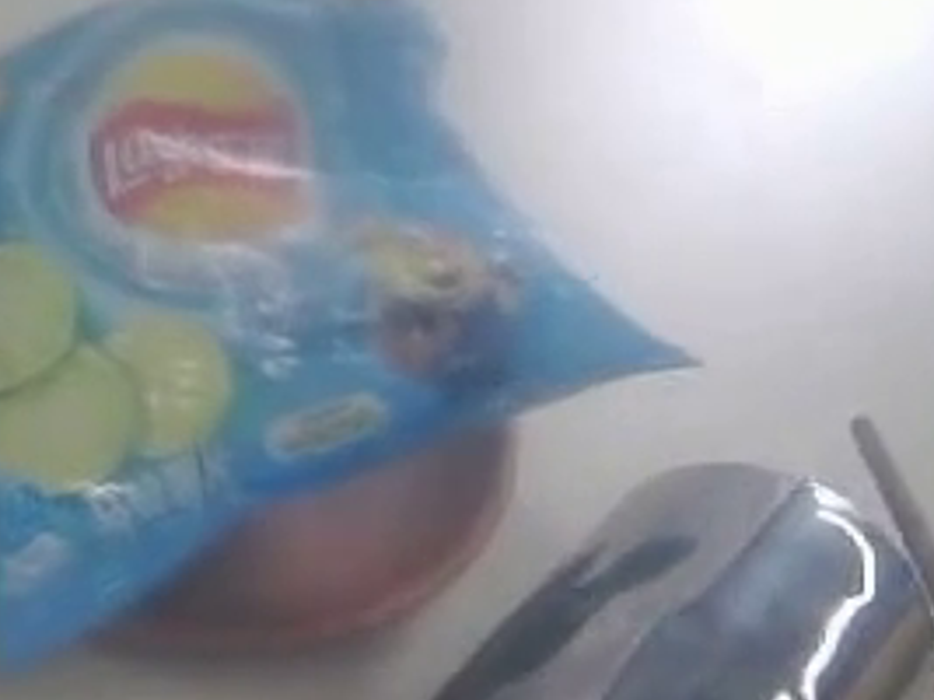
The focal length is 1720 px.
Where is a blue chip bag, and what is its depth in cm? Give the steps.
Pixel: (232, 274)
Opposite edges: (109, 5), (327, 482)
Size in the image = √((327 − 109)² + (482 − 5)²) = 524 px
Physical size ≈ 9.3 cm
Distance = focal length × physical size ÷ size in the image = 1720 × 9.3 ÷ 524 = 30.5 cm
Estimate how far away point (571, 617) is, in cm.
29.0
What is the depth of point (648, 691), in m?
0.27
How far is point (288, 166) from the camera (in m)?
0.30
